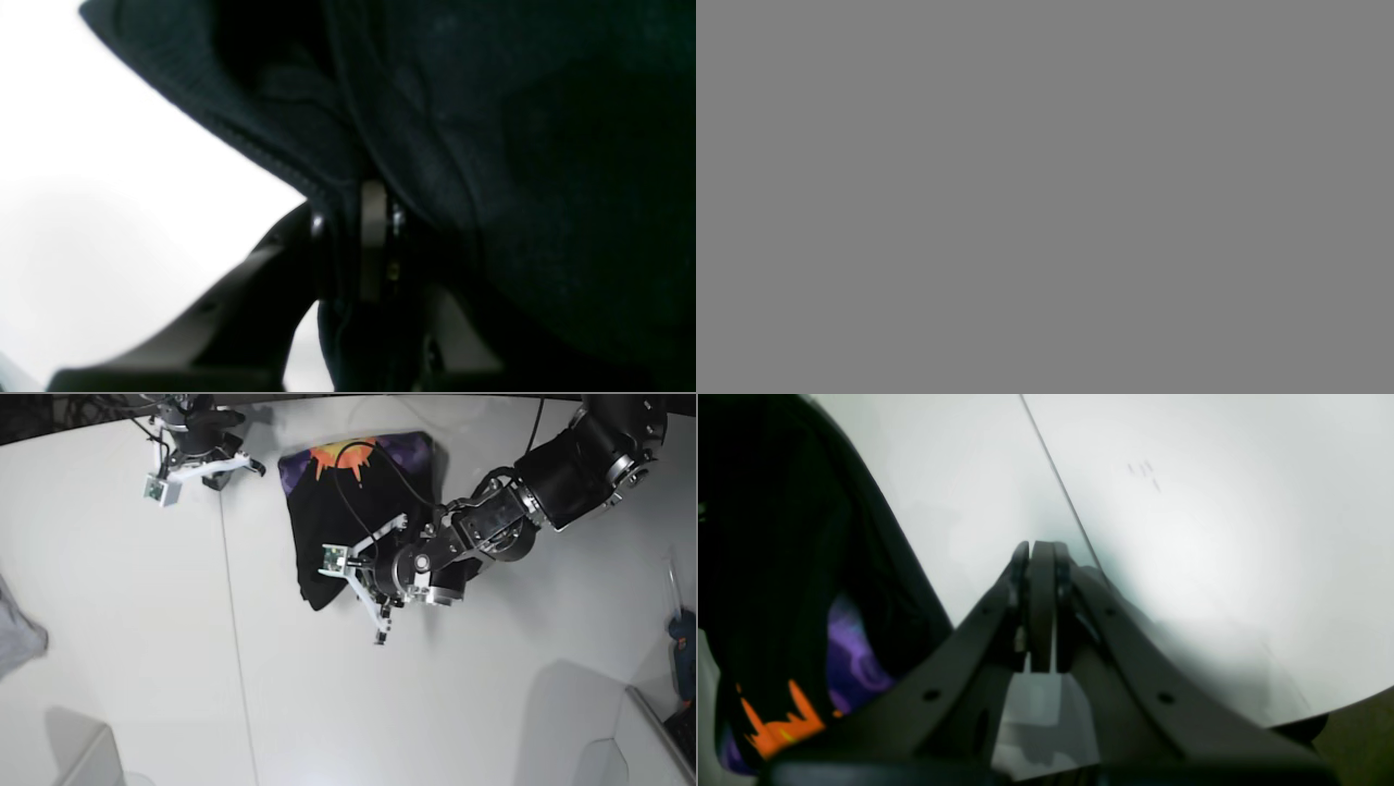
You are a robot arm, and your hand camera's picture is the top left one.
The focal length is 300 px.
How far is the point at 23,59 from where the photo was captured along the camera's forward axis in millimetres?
129

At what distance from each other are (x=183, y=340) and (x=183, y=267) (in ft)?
0.371

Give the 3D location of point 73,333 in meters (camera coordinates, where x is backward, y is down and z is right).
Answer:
(-0.207, 0.096, -0.200)

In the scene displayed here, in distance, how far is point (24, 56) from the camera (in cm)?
12.8

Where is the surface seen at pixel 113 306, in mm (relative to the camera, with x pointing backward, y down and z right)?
(-178, 66, -147)

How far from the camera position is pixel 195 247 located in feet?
0.471

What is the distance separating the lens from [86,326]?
199mm

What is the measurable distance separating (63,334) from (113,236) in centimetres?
13.5

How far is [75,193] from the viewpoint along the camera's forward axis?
5.96 inches

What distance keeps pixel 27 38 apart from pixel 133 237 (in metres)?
0.098

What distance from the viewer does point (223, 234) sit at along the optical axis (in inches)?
5.43

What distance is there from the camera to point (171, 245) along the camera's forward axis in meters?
0.146

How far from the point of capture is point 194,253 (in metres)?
0.145

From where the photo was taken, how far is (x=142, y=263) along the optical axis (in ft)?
0.512

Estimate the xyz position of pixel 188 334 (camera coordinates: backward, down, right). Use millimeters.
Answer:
(-53, 24, -30)
